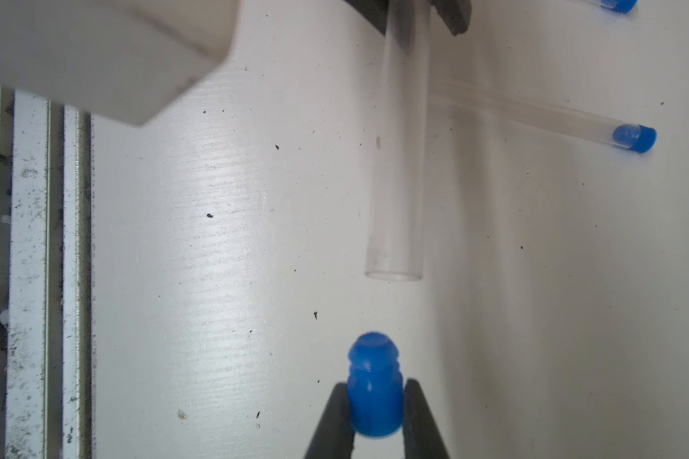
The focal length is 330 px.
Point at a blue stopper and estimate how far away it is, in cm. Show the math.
Location: (373, 360)
Edge pixels: (347, 384), (403, 384)
Span in pixels = 403 - 347 = 56 px
True span ≈ 1.6 cm
Distance = focal length · true span / span in pixels = 330 · 1.6 / 56 = 9.4 cm
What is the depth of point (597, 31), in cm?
24.2
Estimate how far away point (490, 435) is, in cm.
19.9
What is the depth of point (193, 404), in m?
0.192
